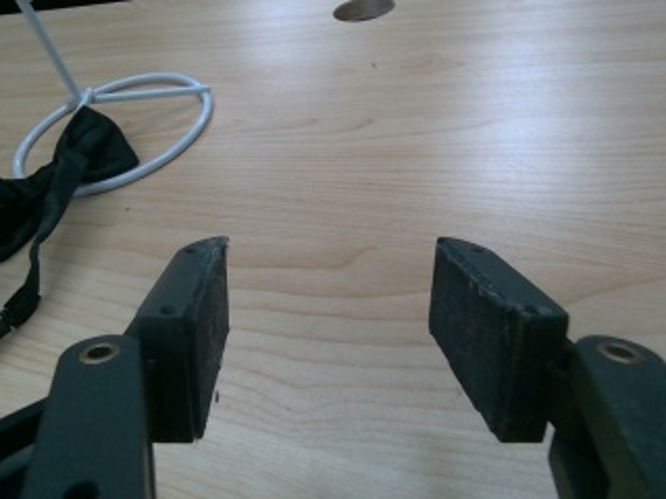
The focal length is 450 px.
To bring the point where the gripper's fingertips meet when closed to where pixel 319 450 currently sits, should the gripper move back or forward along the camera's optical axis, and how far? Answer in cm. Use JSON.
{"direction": "forward", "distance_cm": 2.9}

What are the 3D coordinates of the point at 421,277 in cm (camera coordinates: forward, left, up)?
(18.1, -3.4, -1.1)

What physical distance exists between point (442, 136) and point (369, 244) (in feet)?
0.270

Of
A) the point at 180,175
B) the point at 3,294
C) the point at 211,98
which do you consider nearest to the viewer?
the point at 3,294

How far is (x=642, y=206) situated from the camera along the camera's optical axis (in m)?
0.192

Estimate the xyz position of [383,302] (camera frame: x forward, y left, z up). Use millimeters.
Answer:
(175, -19, -20)

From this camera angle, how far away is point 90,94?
0.270m

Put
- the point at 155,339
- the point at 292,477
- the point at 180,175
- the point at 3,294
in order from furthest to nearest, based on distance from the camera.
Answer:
the point at 180,175 → the point at 3,294 → the point at 292,477 → the point at 155,339

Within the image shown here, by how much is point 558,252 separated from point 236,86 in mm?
231

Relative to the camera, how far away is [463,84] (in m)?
0.269

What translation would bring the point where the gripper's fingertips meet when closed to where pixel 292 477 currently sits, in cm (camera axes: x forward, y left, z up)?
(2.4, 1.2, -6.3)

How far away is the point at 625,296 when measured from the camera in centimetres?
16.6

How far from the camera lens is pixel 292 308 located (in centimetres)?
17.8

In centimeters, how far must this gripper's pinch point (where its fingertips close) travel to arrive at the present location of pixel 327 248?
8.5

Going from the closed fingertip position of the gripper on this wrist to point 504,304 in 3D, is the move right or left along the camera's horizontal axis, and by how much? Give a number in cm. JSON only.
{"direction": "right", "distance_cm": 2.9}

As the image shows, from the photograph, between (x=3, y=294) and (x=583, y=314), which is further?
(x=3, y=294)

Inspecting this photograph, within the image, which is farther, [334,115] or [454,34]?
[454,34]

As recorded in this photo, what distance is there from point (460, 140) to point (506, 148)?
2.2 centimetres

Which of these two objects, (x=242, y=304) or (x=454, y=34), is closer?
(x=242, y=304)

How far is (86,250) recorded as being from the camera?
0.217 m

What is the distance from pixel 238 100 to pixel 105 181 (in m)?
0.102

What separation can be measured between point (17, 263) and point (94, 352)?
0.198 m

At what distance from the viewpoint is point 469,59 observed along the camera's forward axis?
288 mm

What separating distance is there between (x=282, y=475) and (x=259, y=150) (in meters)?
0.173

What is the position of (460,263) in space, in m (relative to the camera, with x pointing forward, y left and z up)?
(0.093, -0.025, -0.003)

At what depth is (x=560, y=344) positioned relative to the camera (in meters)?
0.075

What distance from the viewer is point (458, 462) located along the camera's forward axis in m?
0.135
